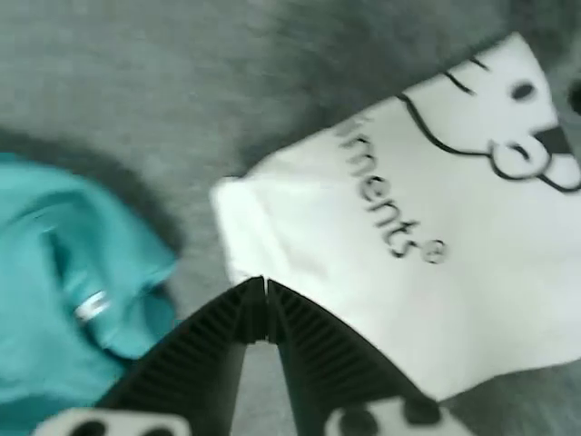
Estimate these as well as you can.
- If you stretched a string from the white shirt seen at (409, 208) straight to the surface at (164, 21), how long would it be? Roughly is fine. Use a full sentence.
- In the real scene, the white shirt seen at (409, 208) and the surface at (164, 21) are separated by 16 cm, point to point.
- What is the distance between the camera and the white shirt seen at (409, 208)? Roughly is fine. Use a full sentence.
- The white shirt seen at (409, 208) sits 21 cm from the camera.
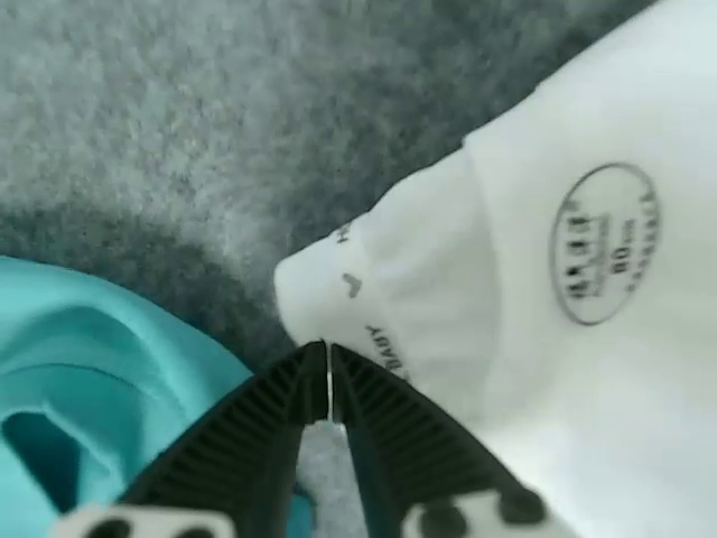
- If you stretched a string from the teal shirt seen at (91, 371) straight to the surface at (528, 517), how long would it be? Roughly is fine. Use a full sentence.
- In the real scene, the teal shirt seen at (91, 371) and the surface at (528, 517) are separated by 10 cm, point to point.
- What is the distance between the camera and the surface at (222, 330)? Roughly is fine. Tell me briefly.
- The surface at (222, 330) sits 15 cm from the camera.
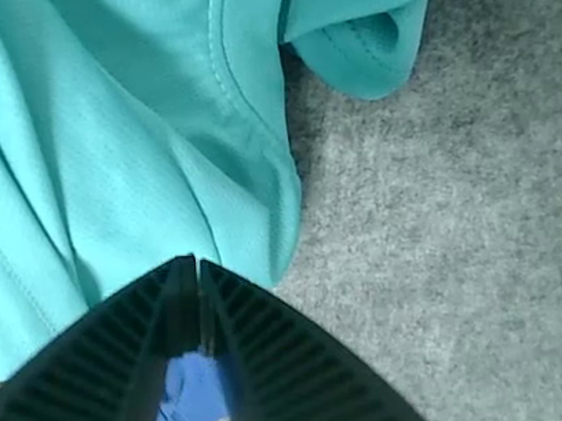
- If you stretched a string from the surface at (68, 55) straight to the teal shirt seen at (113, 43), how long would it be? Roughly is fine. Use a full sentence.
- In the real scene, the surface at (68, 55) and the teal shirt seen at (113, 43) are separated by 2 cm, point to point.
- What is the distance between the camera and the teal shirt seen at (113, 43)? Roughly is fine. Use a full sentence.
- The teal shirt seen at (113, 43) sits 13 cm from the camera.
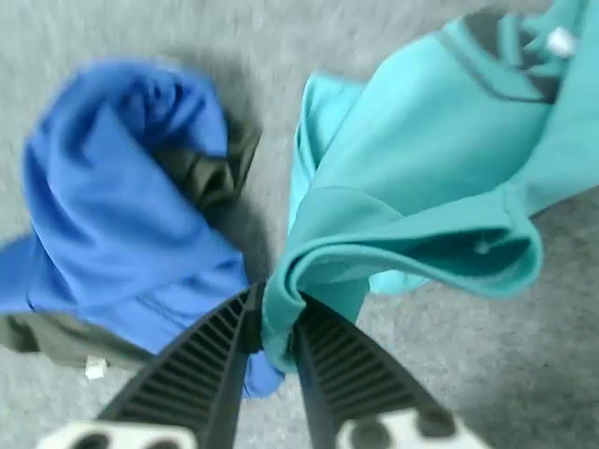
- If you stretched a string from the surface at (171, 247) straight to the dark green shirt seen at (216, 179), how long would it be? Roughly is fine. Use a full sentence.
- In the real scene, the surface at (171, 247) and the dark green shirt seen at (216, 179) are separated by 6 cm, point to point.
- What is the distance between the camera and the blue shirt seen at (113, 207)? Roughly is fine. Use a full sentence.
- The blue shirt seen at (113, 207) sits 23 cm from the camera.
